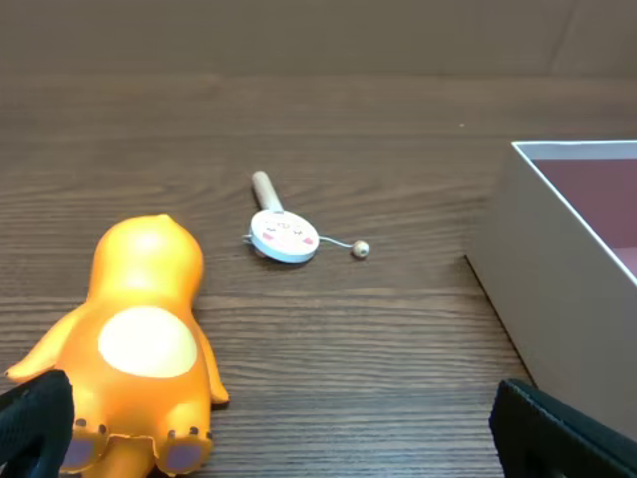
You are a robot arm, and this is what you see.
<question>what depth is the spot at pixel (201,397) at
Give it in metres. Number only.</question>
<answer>0.169</answer>
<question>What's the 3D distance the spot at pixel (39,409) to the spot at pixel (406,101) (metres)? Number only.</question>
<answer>0.494</answer>
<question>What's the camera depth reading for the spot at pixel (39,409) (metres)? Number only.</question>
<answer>0.078</answer>
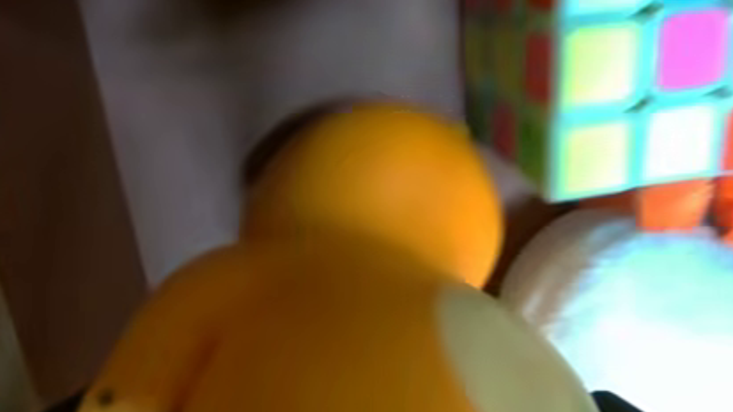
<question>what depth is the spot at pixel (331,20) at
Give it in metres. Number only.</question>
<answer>0.159</answer>
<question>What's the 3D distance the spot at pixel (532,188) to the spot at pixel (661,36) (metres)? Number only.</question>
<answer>0.071</answer>
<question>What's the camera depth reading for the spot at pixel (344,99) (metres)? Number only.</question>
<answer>0.167</answer>
